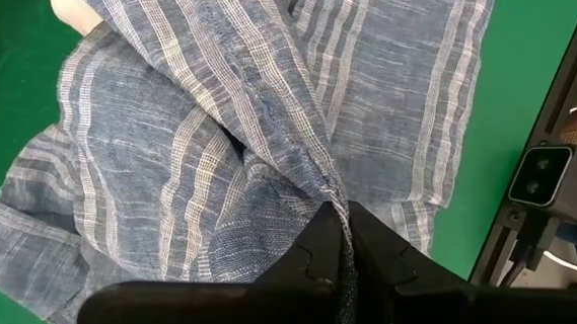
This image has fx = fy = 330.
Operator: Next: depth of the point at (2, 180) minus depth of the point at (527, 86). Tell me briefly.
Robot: Looks like 4.5 centimetres.
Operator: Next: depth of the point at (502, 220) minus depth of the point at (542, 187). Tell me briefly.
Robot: Looks like 4.0 centimetres.
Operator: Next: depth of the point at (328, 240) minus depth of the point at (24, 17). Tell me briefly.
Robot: Looks like -23.0 centimetres.
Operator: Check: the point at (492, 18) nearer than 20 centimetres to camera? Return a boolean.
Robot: false
